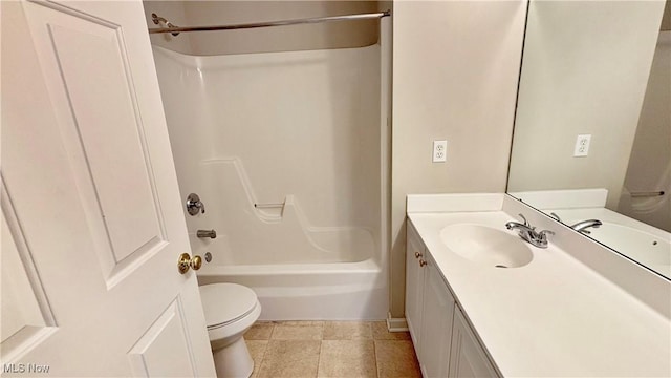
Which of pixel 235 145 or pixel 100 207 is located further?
pixel 235 145

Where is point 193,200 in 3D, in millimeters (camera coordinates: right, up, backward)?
(-957, -74, -1831)

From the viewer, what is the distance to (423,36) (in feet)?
4.26

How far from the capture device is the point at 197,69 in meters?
2.02

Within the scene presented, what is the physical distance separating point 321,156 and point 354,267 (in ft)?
3.06

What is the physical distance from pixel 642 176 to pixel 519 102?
658 mm

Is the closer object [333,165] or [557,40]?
[557,40]

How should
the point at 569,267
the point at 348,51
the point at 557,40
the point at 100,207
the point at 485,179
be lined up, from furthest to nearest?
the point at 348,51 → the point at 485,179 → the point at 557,40 → the point at 569,267 → the point at 100,207

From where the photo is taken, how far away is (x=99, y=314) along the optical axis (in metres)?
0.52

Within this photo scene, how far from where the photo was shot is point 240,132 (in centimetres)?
216

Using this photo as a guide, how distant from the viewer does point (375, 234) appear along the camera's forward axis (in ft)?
7.11

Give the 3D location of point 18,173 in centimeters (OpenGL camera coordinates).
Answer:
(-46, 2, -40)

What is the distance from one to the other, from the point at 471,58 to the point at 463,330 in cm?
121

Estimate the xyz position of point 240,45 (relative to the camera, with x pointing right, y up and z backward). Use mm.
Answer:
(-730, 1102, -2092)

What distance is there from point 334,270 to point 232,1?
208cm

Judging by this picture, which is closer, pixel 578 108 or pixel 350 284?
pixel 578 108

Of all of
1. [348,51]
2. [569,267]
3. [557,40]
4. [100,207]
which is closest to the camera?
[100,207]

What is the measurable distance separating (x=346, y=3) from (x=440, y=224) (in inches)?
67.6

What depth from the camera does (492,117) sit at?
1.39 metres

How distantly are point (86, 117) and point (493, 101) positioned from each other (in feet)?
5.13

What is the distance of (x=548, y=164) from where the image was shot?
125 cm

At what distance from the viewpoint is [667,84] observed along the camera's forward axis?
0.76m

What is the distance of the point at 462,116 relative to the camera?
1393 millimetres
